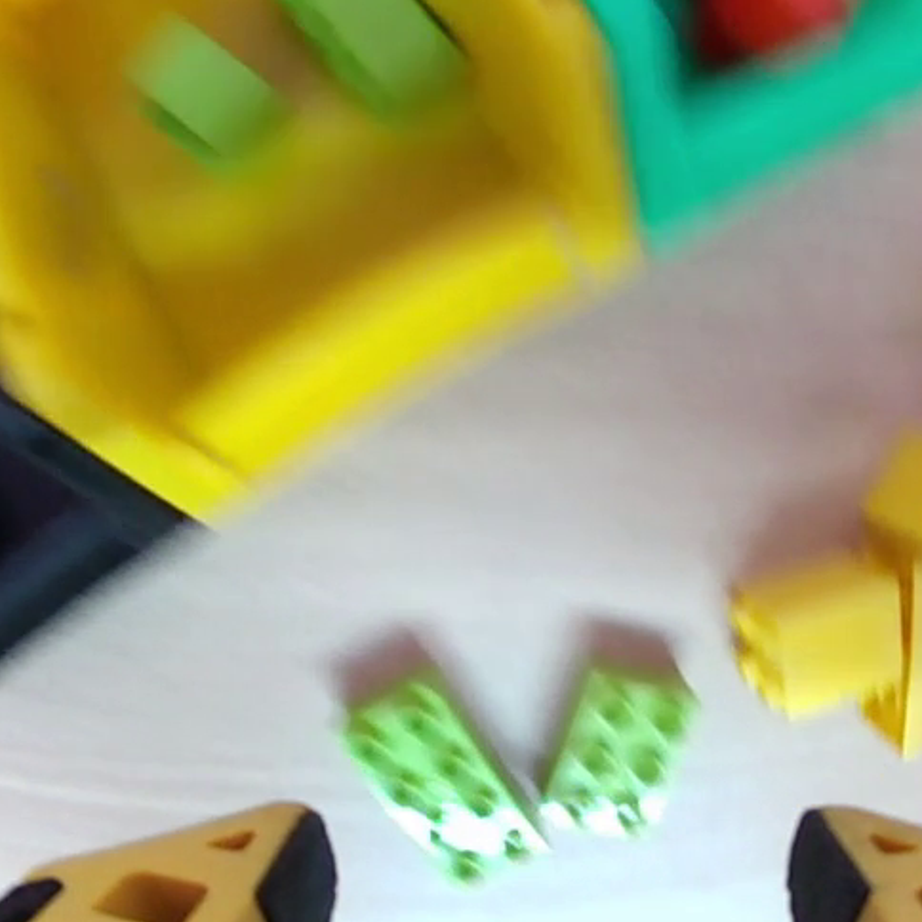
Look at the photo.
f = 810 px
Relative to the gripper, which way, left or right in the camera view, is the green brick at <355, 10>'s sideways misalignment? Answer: left
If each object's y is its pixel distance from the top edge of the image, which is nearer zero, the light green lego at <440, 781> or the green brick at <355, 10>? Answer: the green brick
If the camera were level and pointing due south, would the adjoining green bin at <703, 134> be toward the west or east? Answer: west
